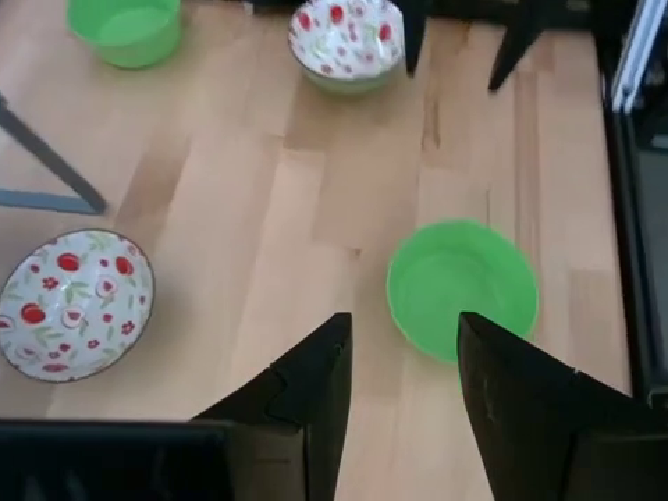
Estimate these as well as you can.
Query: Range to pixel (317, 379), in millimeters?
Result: 70
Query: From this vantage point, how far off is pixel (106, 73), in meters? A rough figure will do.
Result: 0.52
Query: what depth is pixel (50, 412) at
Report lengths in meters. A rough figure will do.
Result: 0.37
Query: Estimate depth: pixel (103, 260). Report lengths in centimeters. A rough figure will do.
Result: 40
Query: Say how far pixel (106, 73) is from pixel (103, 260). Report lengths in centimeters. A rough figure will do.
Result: 25
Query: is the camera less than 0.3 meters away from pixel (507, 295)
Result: No
